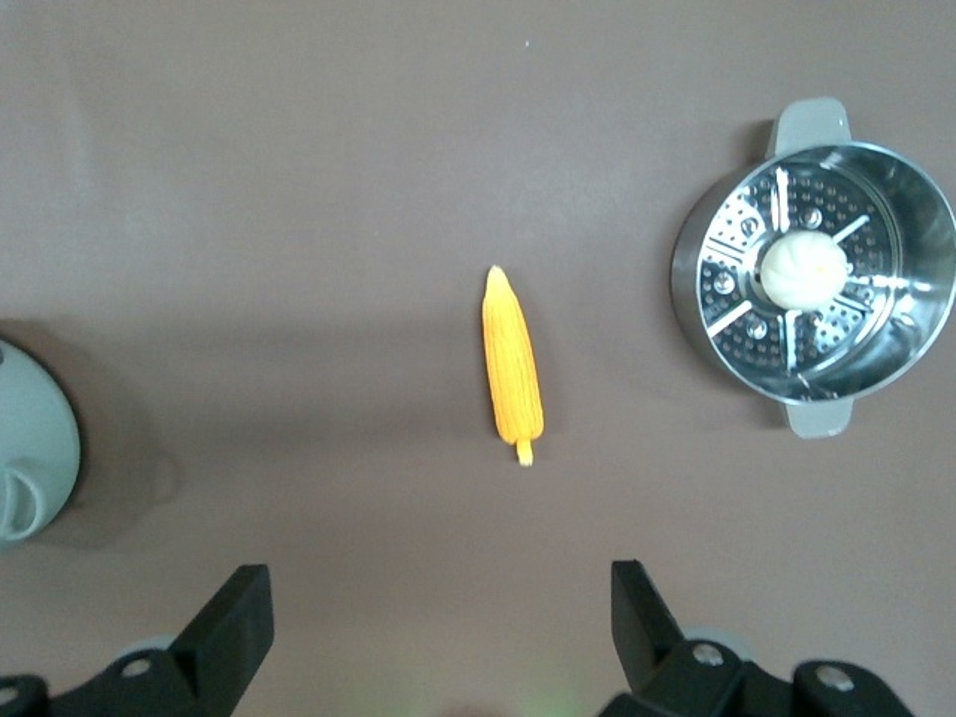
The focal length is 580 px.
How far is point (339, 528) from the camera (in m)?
0.656
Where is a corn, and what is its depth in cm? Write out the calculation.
Position in the image: (510, 357)
Opposite edges: (494, 266), (527, 465)
Span in pixels = √((527 − 494)² + (465 − 266)²) = 202 px
Physical span ≈ 20.9 cm
Depth = focal length × physical span ÷ span in pixels = 580 × 20.9 ÷ 202 = 60.0 cm
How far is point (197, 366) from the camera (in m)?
0.624
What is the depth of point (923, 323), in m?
0.551
